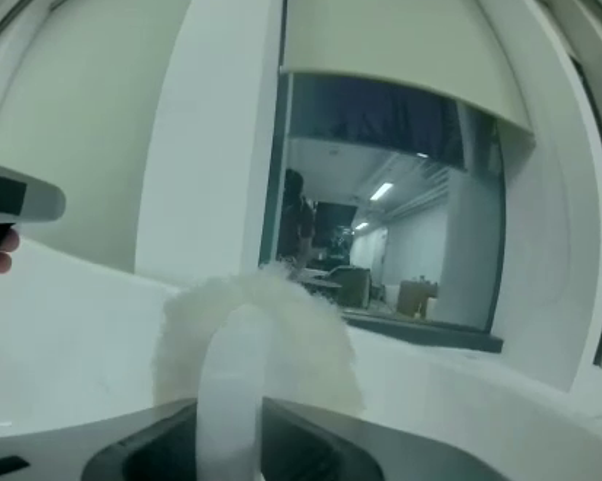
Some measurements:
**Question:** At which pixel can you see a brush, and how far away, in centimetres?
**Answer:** (252, 338), 9 centimeters

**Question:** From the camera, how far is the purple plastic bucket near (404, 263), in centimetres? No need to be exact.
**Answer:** purple plastic bucket not found

